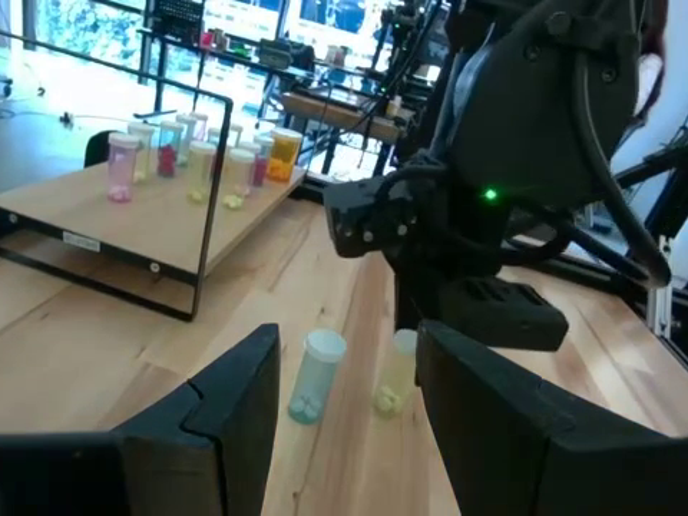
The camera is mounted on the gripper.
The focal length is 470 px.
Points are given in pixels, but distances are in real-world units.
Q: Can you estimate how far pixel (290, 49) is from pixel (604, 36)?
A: About 331.8cm.
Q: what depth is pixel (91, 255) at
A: About 41.4cm.
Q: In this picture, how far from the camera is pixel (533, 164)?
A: About 20.2cm.
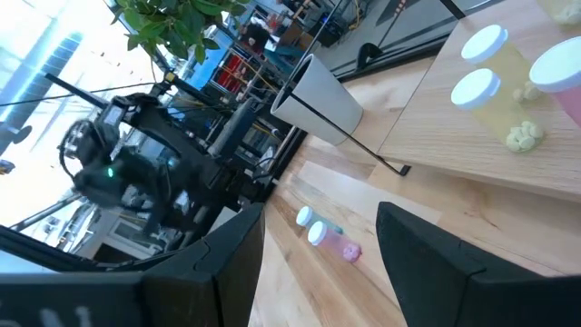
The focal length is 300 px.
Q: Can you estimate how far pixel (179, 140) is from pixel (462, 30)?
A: About 63.1cm.
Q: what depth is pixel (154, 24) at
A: About 46.7cm.
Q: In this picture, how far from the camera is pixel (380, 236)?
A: About 10.2cm.
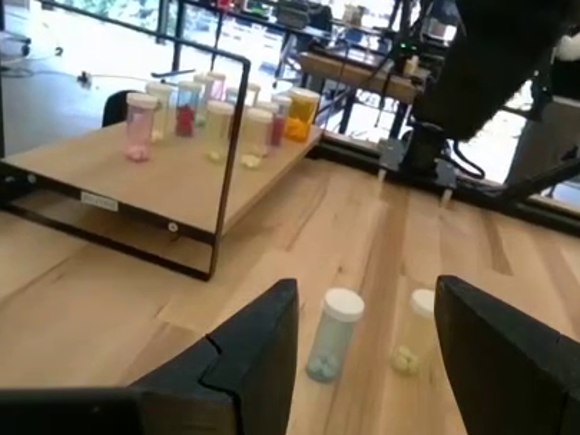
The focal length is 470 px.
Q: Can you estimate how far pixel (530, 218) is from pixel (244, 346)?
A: About 76.0cm.
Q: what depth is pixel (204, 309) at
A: About 36.4cm.
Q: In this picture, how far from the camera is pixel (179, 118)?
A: About 54.2cm.
